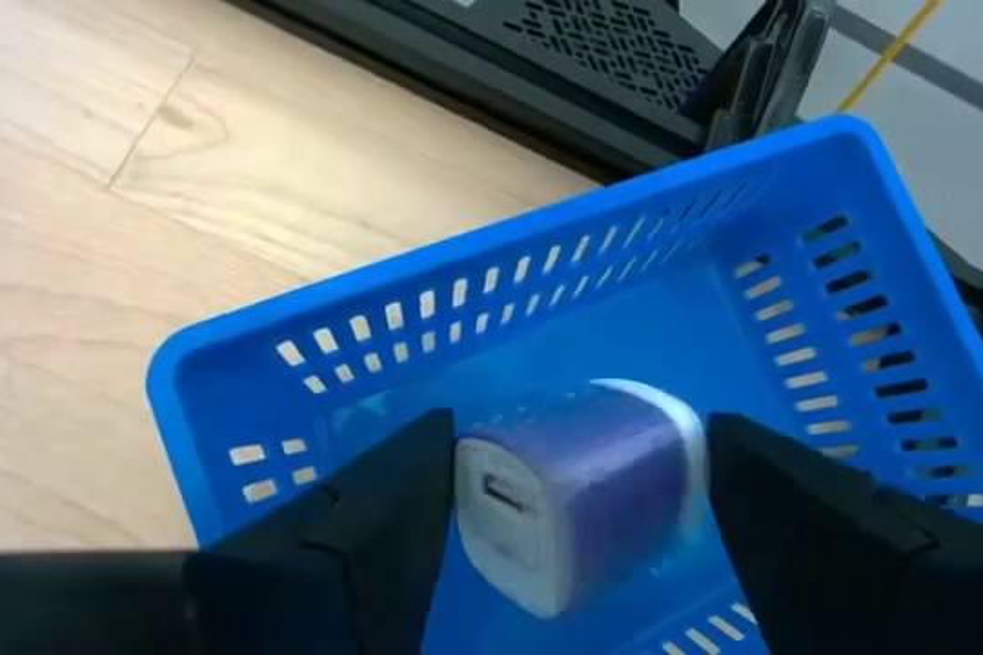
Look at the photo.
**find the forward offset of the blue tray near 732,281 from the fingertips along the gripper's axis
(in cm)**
Roughly 6.8 centimeters.

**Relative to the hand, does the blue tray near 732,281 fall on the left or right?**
Going by the photo, right.

